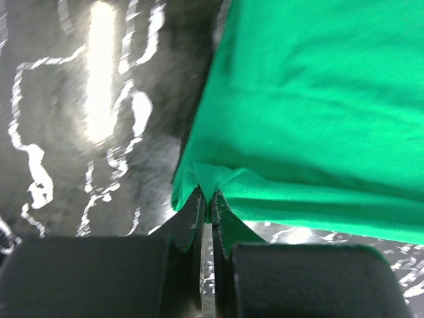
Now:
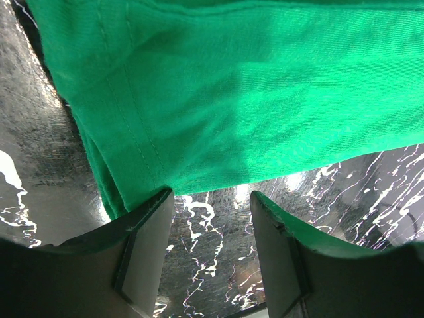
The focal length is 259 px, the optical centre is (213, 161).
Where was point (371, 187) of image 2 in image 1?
hidden
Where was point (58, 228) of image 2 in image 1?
[136, 181]
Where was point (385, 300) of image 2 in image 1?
on the gripper
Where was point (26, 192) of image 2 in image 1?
[138, 140]
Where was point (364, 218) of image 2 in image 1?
hidden
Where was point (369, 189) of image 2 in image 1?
hidden
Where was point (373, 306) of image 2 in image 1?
on the gripper
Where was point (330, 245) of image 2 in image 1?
on the gripper
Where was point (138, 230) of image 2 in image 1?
on the gripper
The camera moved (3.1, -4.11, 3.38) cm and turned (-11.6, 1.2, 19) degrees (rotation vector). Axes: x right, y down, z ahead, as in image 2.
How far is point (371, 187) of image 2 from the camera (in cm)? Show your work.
Match in image 1: hidden, so can't triangulate
Estimated depth: about 24.2 cm
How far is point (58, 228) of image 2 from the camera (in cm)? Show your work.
Match in image 1: (136, 181)
Lens distortion: small
With the camera's turn undone = (136, 181) rotated by (11.6, -1.2, -19) degrees = (133, 154)
Disparity in x = 133 - 58 = 75 px
Pixels from centre = 133 - 213 = -80 px
Depth = (focal length * move right - pixels from centre * move ahead) / disparity = (259 * 3.1 - (-80) * 3.38) / 75 = (802.9 - (-270.4)) / 75 = 1073.3 / 75 = 14.3 cm
